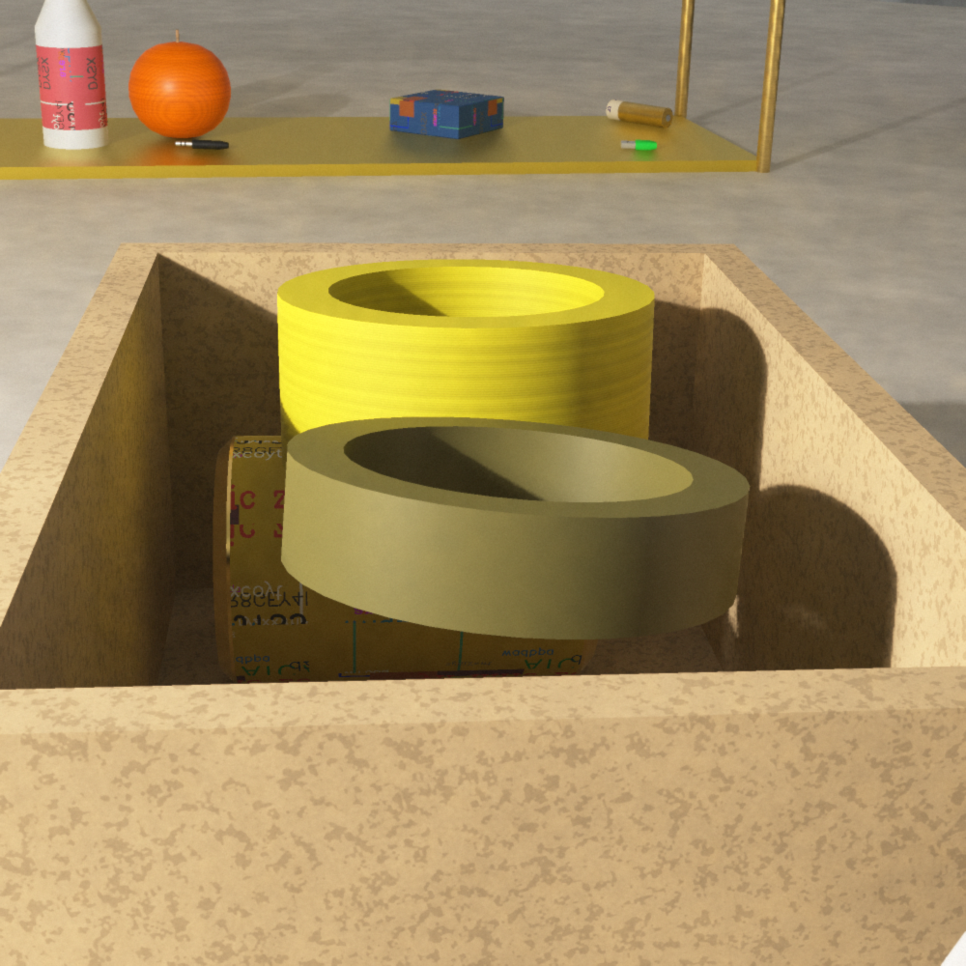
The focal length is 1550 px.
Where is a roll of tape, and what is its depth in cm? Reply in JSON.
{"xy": [466, 355], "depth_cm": 38.0}
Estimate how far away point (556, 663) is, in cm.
45.4
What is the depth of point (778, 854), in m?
0.24
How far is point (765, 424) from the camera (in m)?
0.43
